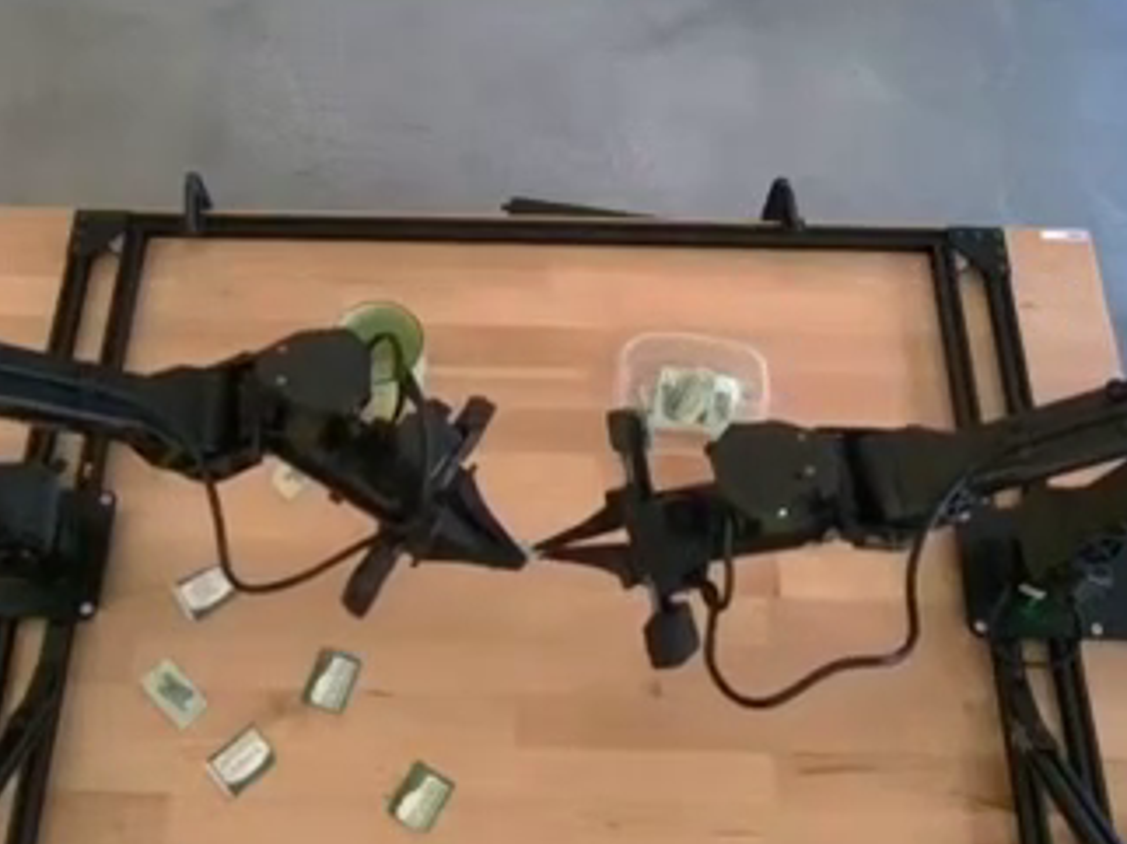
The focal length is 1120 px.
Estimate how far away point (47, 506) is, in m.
0.927
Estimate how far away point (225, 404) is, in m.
0.778
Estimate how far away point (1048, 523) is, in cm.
89.7
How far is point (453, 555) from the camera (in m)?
0.808
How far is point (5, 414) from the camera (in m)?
0.719
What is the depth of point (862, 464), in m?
0.753
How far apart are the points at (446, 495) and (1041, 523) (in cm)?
48.9
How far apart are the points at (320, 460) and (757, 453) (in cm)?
30.2
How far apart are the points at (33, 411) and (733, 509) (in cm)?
46.8
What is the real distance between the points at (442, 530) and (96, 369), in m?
0.256
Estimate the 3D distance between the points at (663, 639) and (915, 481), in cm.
20.1
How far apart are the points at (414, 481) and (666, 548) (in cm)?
17.2
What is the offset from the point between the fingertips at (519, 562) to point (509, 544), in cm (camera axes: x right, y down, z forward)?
-0.8, -1.3, -0.4
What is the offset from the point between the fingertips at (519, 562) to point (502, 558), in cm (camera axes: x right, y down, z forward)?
-1.3, -0.4, -1.0
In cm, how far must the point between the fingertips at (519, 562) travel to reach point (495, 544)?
2.4
